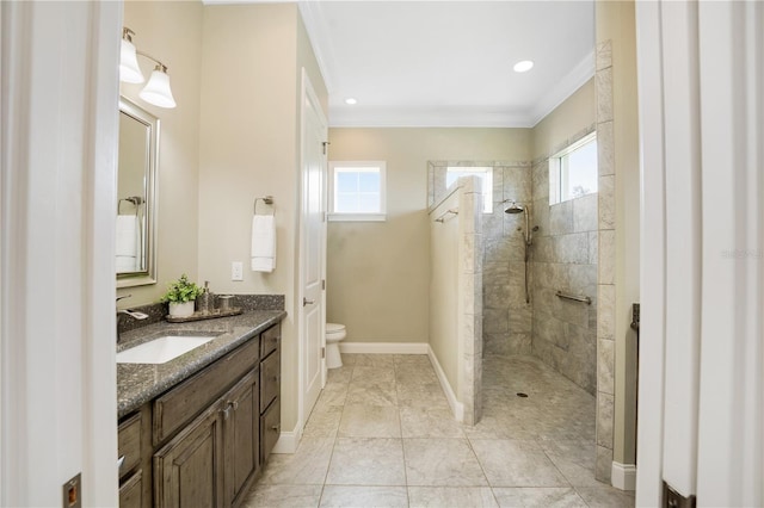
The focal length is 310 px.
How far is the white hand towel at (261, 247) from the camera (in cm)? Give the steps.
Opposite edges: (264, 214), (262, 272)
Actual size ≈ 34.9 cm
Size in the image = √((264 − 262)² + (272 − 214)²) = 58 px
Distance = focal length × actual size / size in the image = 310 × 34.9 / 58 = 186.5 cm
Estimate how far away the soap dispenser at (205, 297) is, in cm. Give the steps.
Opposite edges: (204, 280), (204, 313)
Actual size ≈ 20.2 cm
Size in the image = 313 − 280 = 33 px
Distance = focal length × actual size / size in the image = 310 × 20.2 / 33 = 189.8 cm
